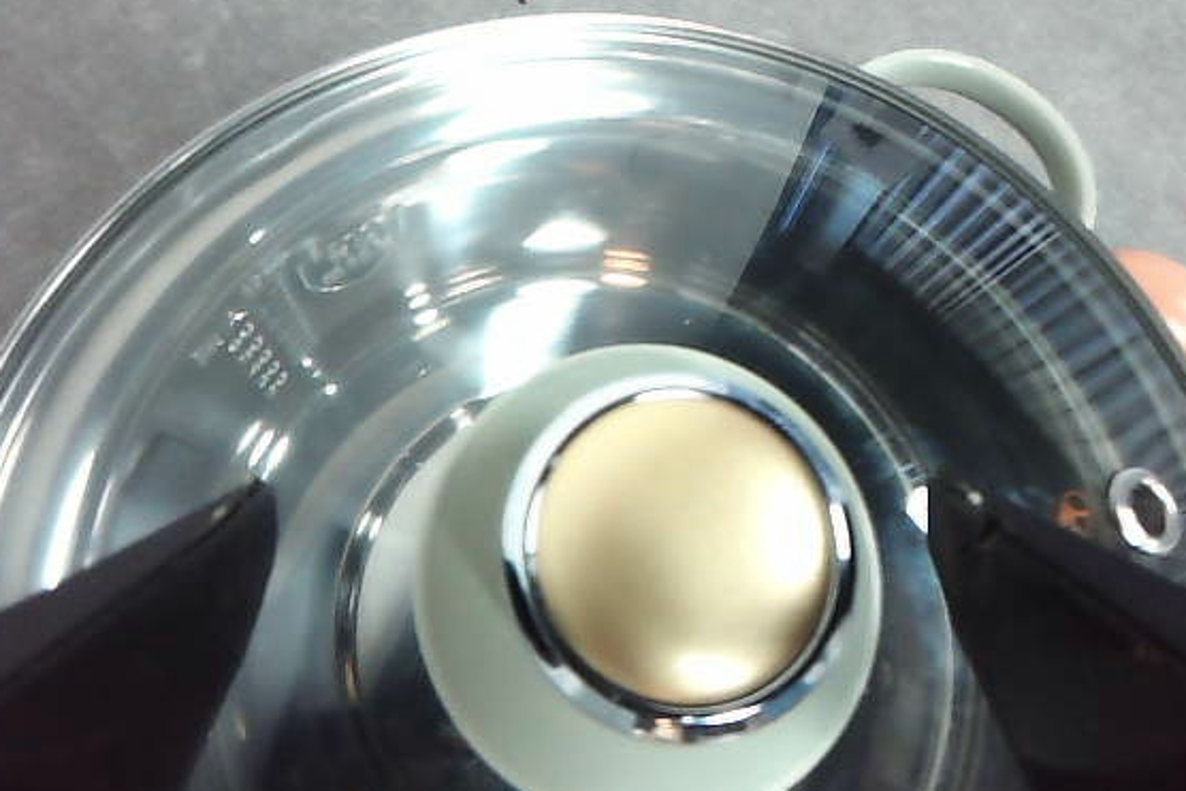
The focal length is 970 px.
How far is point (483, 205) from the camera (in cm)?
23.3
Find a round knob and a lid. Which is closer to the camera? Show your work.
Round knob: pixel (683, 542), depth ≈ 12.7 cm
Lid: pixel (466, 207), depth ≈ 23.1 cm
Comparison: 12.7 < 23.1
Answer: round knob
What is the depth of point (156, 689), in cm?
10.2
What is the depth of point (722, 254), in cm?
25.8
